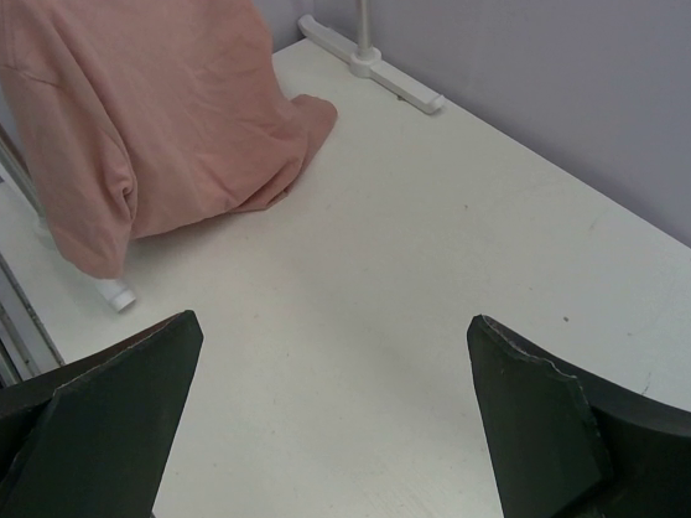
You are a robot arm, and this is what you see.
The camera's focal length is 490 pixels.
Q: Give me the range from the camera to the point at (216, 471). Measure in centimetres. Answer in a sentence.
A: The depth is 48.6 centimetres.
Q: What's the distance from my viewpoint to the point at (170, 37) in centimetres? Answer in a sentence.
A: The point at (170, 37) sits about 51.8 centimetres away.
Q: How much further from the camera does the point at (118, 82) appear to be than the point at (182, 366) in centimetres? Tell me briefly.
A: Roughly 32.8 centimetres.
Q: How far is the point at (406, 345) from me, looking through this camera in centimetres? Answer in a sentence.
A: The point at (406, 345) sits about 56.5 centimetres away.
Q: what is distance of the point at (282, 511) to the camera
Measure in centimetres. Tell me briefly.
A: 46.3 centimetres or so.
Q: What distance separates the point at (395, 464) from the camera in centimetres? Tell me briefly.
A: 48.6 centimetres.
